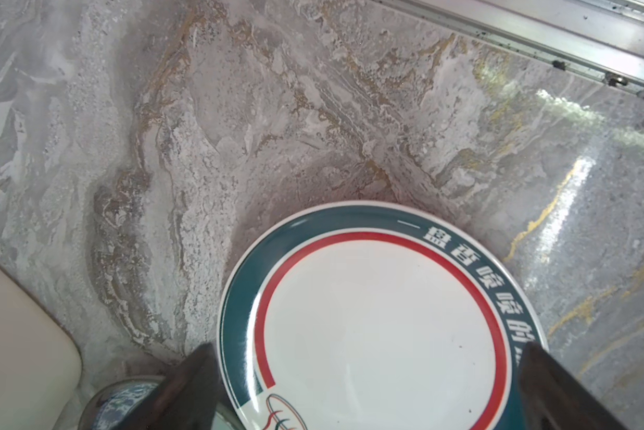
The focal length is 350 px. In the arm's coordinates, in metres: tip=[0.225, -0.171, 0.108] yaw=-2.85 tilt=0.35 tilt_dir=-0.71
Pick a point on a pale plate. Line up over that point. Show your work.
Pale plate: at (378, 323)
Spot straight below the gripper: (398, 240)
Offset right in the picture ≈ -0.011 m
Offset up in the picture ≈ -0.051 m
Picture right, in the arm's axes = (cos(yaw), sin(yaw)) = (cos(-2.85), sin(-2.85)) = (-0.958, -0.287)
Picture up, in the arm's axes = (-sin(yaw), cos(yaw)) = (0.287, -0.958)
Move = offset right * picture right + offset up * picture up = -0.011 * (-0.958, -0.287) + (-0.051) * (0.287, -0.958) = (-0.004, 0.052) m
Goal = tip + move = (0.225, -0.171) + (-0.004, 0.052) = (0.221, -0.119) m
Length of the move = sqrt((-0.004)^2 + 0.052^2) = 0.052 m
Lined up before the move (within 0.02 m)? 0.052 >= 0.02, so no
